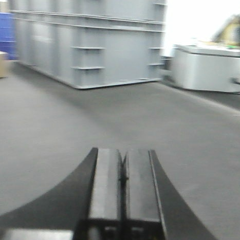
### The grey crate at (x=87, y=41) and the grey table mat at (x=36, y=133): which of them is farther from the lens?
The grey crate is farther.

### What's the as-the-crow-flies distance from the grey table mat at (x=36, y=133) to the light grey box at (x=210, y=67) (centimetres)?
approx 67.2 centimetres

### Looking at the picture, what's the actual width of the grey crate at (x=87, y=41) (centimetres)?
Best guess: 22.0 centimetres.

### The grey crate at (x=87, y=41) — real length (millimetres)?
Roughly 624 millimetres.

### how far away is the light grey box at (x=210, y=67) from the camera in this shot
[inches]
35.8 inches or so.

